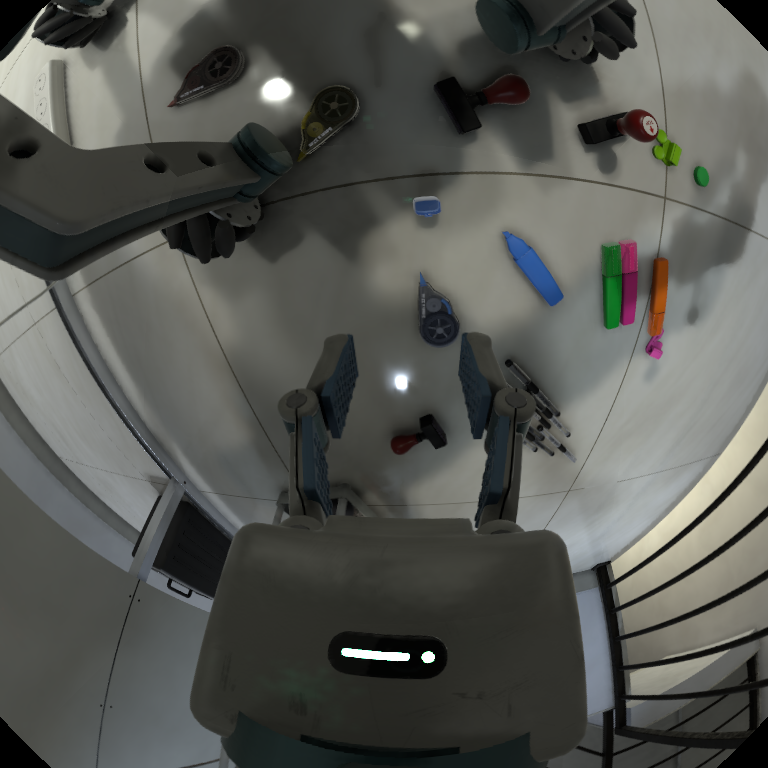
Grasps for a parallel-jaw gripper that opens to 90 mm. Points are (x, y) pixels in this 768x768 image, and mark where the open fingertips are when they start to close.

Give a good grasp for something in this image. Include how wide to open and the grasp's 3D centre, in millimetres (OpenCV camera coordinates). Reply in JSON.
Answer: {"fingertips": [[589, 280], [641, 288]], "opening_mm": 89, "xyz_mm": [285, -122, 284]}

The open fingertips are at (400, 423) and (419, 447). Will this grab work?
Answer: Yes

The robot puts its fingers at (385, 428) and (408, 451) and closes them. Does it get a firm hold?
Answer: Yes

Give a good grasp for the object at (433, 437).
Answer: [[400, 423], [421, 445]]

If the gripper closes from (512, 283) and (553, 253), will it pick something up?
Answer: Yes

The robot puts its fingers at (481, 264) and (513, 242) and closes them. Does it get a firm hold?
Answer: No

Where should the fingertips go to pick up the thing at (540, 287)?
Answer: [[515, 278], [546, 254]]

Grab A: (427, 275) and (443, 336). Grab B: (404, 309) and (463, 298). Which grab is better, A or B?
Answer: B

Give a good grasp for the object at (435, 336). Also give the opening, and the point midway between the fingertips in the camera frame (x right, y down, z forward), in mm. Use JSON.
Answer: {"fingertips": [[401, 312], [470, 303]], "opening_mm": 79, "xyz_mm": [59, -86, 336]}

